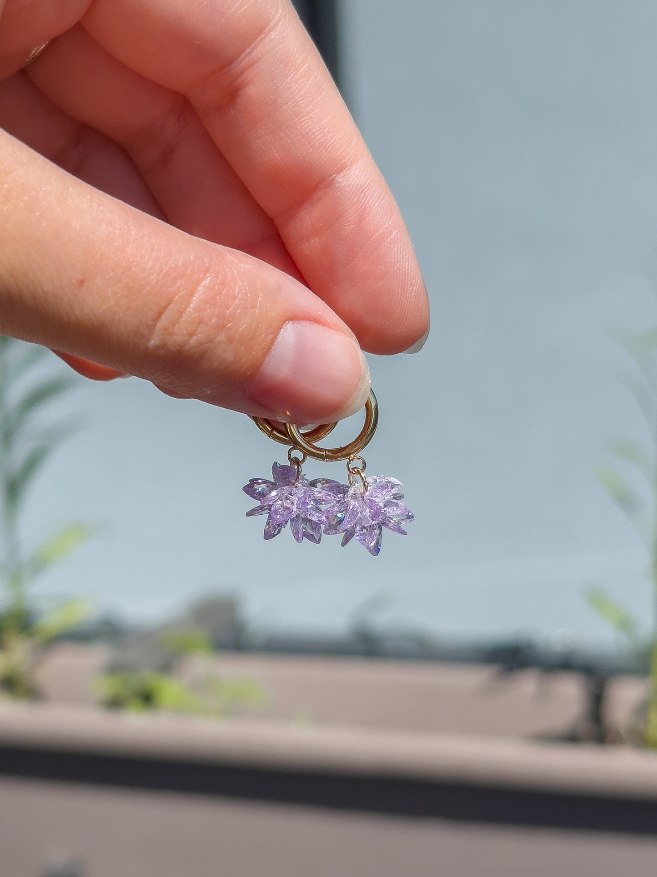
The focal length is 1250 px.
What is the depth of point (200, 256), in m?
0.150
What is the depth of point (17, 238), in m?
0.141
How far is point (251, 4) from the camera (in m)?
0.187
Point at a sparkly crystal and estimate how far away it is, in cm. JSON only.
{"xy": [366, 511], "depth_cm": 16.3}
